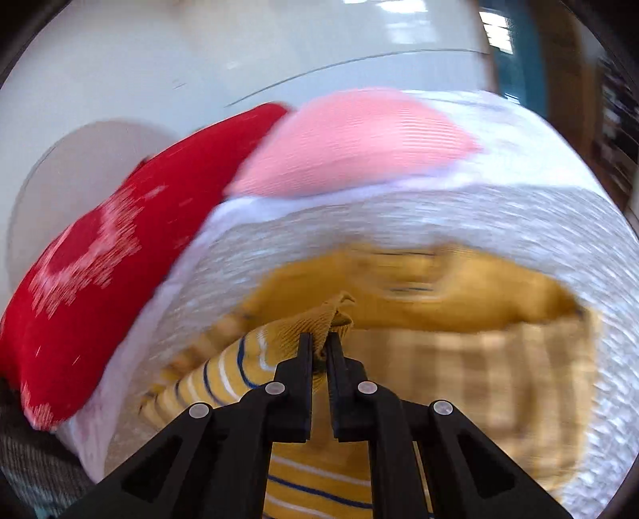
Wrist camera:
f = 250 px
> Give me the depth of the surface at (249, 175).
43.9cm
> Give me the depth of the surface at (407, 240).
30.7cm
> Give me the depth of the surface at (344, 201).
41.8cm
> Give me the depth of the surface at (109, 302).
38.3cm
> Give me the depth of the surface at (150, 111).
115.6cm
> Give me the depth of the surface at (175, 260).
51.1cm
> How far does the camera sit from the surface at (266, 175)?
43.5cm
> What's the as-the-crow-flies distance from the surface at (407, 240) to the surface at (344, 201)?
15.5cm
